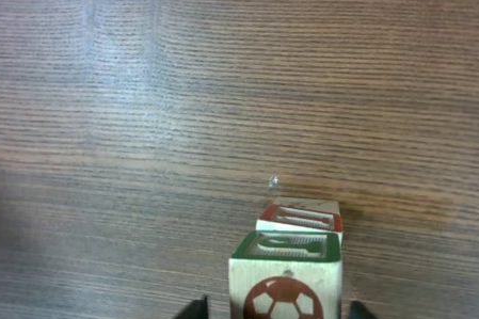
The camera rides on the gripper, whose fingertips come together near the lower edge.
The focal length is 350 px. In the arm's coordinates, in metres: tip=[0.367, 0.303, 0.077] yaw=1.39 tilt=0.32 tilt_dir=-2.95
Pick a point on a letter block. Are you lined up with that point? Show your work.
Letter block: at (284, 264)
Where the gripper would land: (276, 317)
Offset right in the image ≈ 0.002 m
Offset up in the image ≈ 0.017 m
Image right, in the arm's axes = (cos(yaw), sin(yaw)) = (cos(1.39), sin(1.39)) = (0.180, 0.984)
Image up, in the arm's axes = (-sin(yaw), cos(yaw)) = (-0.984, 0.180)
Move = offset right * image right + offset up * image up = 0.002 * (0.180, 0.984) + 0.017 * (-0.984, 0.180) = (-0.016, 0.005) m
New position = tip + move = (0.367, 0.303) + (-0.016, 0.005) = (0.351, 0.308) m
Distance to move = sqrt((-0.016)^2 + 0.005^2) = 0.017 m
Lined up (within 0.02 m)? 0.017 < 0.02, so yes
